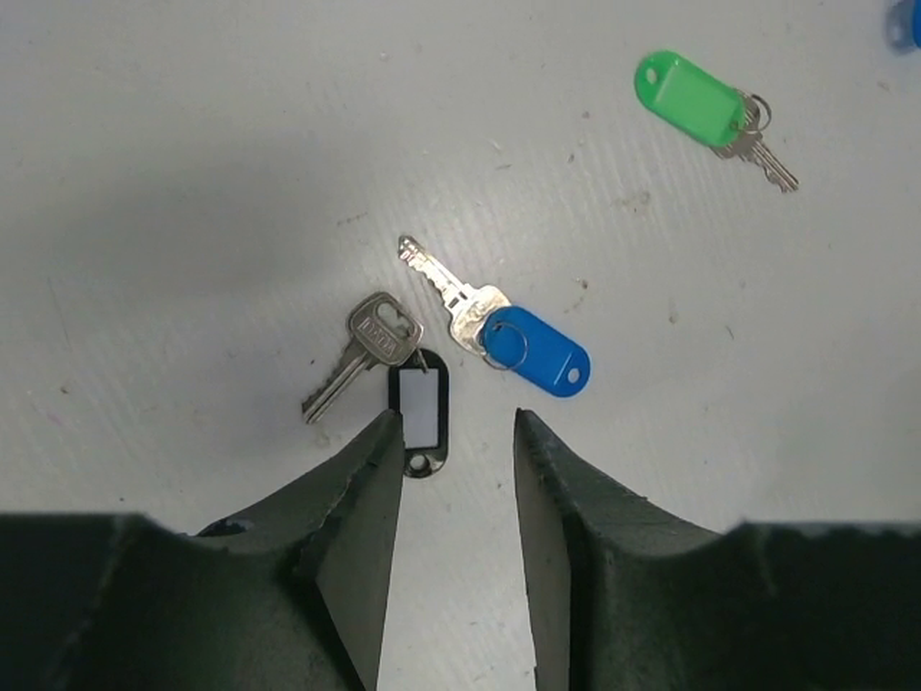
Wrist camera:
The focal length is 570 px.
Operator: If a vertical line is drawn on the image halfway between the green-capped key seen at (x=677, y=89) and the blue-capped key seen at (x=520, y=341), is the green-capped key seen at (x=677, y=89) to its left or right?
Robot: Right.
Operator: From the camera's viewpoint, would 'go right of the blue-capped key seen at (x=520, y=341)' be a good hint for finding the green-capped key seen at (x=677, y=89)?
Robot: Yes.
